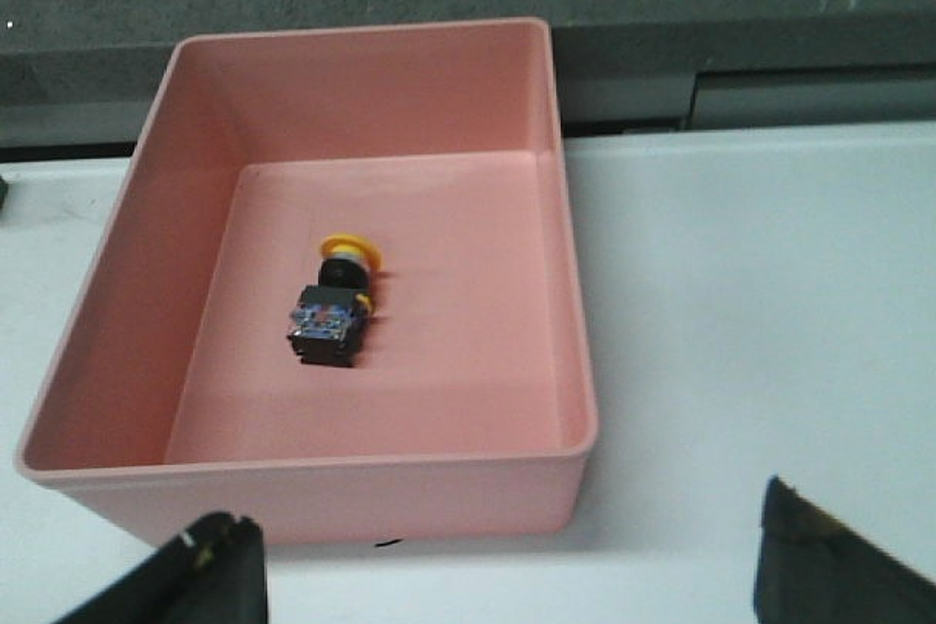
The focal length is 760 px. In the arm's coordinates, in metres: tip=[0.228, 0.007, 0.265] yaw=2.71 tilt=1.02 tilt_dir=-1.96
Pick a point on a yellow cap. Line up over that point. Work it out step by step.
Yellow cap: pixel (337, 243)
Going straight down, the gripper lands: below the image
Gap right in the image ≈ -0.114 m
Gap up in the image ≈ 0.292 m
Image right, in the arm's axes = (cos(yaw), sin(yaw)) = (cos(2.71), sin(2.71)) = (-0.908, 0.418)
Image up, in the arm's axes = (-sin(yaw), cos(yaw)) = (-0.418, -0.908)
Move = gap right × image right + gap up × image up = -0.114 × (-0.908, 0.418) + 0.292 × (-0.418, -0.908) = (-0.019, -0.313) m
New position = tip + move = (0.228, 0.007) + (-0.019, -0.313) = (0.209, -0.306) m
Length of the move = √((-0.019)² + (-0.313)²) = 0.314 m
Already lined up (within 0.02 m)? 0.314 ≥ 0.02, so no
